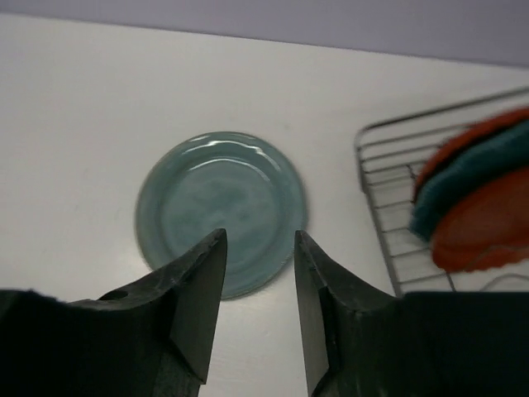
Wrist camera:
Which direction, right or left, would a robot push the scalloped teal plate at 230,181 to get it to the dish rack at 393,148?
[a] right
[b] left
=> [a]
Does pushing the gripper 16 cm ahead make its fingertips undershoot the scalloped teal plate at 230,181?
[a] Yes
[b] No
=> [a]
